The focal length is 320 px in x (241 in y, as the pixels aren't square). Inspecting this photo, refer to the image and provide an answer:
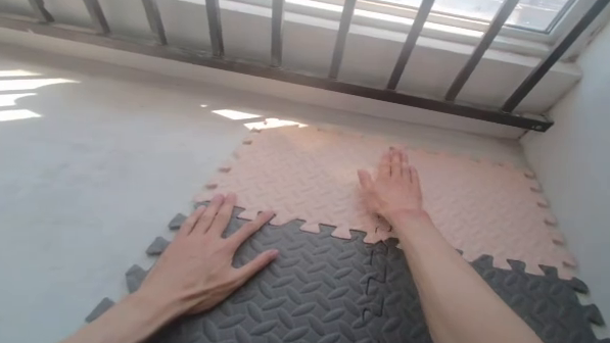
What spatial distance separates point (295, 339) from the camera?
376 millimetres

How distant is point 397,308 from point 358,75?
0.513 m

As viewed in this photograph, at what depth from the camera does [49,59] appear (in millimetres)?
770

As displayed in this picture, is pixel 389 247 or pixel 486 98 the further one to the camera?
pixel 486 98

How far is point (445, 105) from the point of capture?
60.1 centimetres

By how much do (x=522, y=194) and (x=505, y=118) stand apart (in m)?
0.207

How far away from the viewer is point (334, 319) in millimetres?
392

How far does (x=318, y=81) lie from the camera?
643 mm

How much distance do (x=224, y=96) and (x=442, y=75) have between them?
49.0 cm

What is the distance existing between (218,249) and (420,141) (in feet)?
1.540

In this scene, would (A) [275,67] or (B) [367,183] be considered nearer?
(B) [367,183]

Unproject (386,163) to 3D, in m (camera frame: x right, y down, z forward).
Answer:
(0.146, -0.021, 0.554)

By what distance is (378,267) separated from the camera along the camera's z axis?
0.442m

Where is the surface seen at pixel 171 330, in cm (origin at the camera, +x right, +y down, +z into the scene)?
(-13.8, 21.9, 38.5)

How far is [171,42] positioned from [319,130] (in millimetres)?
392

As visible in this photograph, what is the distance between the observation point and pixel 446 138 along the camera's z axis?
2.209ft

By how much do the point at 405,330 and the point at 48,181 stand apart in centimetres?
56.5

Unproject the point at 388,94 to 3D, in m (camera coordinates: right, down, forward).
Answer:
(0.170, -0.207, 0.612)

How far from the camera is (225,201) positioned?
50.6cm

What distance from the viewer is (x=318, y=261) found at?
0.446 meters
